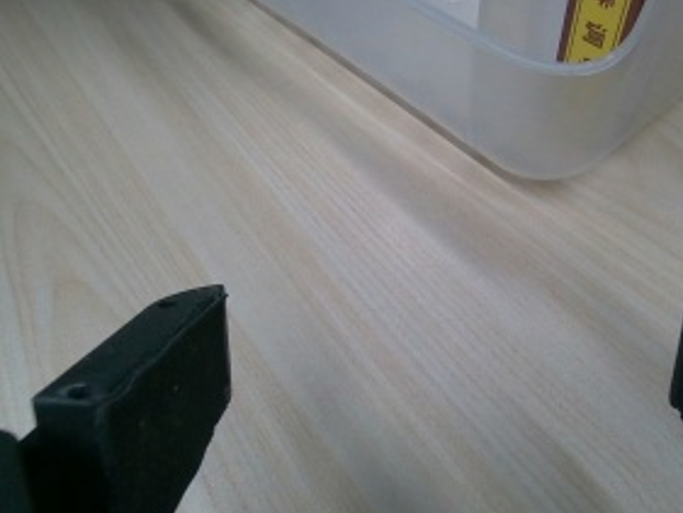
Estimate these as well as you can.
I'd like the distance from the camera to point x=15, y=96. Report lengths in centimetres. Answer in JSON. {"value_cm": 23.6}
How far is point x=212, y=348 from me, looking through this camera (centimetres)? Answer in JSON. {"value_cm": 8.2}
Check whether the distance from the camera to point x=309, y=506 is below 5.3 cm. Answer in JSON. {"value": false}
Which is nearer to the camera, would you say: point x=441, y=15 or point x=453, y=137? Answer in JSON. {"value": "point x=441, y=15"}
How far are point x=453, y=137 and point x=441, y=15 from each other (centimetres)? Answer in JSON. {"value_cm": 5.1}
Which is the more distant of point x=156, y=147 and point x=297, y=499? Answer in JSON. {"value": "point x=156, y=147"}
